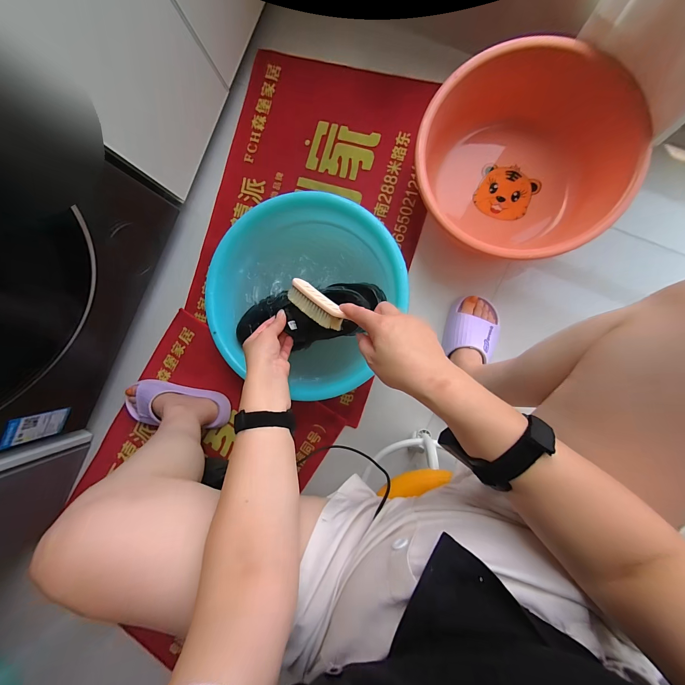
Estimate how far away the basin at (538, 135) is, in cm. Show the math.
Opposite edges: (415, 147), (652, 147)
Physical size parallel to the image plane ≈ 44.9 cm
Apparent size = 652 − 415 = 237 px
Focal length ≈ 290 px
Depth = focal length × physical size ÷ apparent size = 290 × 44.9 ÷ 237 = 54.9 cm
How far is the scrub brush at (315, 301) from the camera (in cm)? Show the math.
Opposite edges: (289, 289), (341, 328)
Physical size parallel to the image plane ≈ 9.2 cm
Apparent size = √((341 − 289)² + (328 − 289)²) = 65 px
Depth = focal length × physical size ÷ apparent size = 290 × 9.2 ÷ 65 = 41.0 cm
